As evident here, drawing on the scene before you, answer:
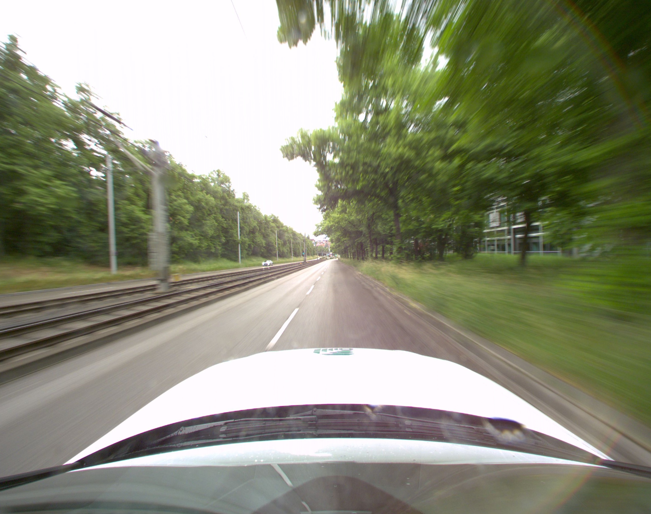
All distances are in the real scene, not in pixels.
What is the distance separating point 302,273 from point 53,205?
18015 millimetres

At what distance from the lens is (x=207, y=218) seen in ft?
130

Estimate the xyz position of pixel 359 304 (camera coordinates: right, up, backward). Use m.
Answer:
(0.93, -1.53, -7.81)

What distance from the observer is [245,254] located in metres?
59.7

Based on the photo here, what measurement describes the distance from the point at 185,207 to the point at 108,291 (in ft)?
64.1

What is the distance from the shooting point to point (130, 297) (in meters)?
10.5

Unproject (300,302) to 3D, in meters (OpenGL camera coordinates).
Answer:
(-0.99, -1.57, -8.24)

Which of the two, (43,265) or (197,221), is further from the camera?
(197,221)

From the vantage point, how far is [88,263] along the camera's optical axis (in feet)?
72.4

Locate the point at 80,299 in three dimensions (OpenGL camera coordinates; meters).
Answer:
(-10.80, -1.87, -10.55)

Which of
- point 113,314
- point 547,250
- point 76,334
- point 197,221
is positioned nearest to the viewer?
point 76,334

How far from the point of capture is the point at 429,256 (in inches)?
1259

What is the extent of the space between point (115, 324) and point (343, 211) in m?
18.7

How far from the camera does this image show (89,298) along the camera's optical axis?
10.6 meters

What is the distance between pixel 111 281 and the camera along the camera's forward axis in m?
20.0

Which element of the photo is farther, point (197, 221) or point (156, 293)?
point (197, 221)

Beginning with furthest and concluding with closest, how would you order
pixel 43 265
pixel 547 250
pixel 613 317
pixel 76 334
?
pixel 547 250
pixel 43 265
pixel 76 334
pixel 613 317

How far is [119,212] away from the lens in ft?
74.3

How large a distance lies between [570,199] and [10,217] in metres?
34.2

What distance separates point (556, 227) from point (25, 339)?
2752cm

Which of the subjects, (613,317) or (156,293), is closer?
(613,317)

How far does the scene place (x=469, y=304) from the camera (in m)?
4.65

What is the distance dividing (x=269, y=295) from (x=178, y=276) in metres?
5.55
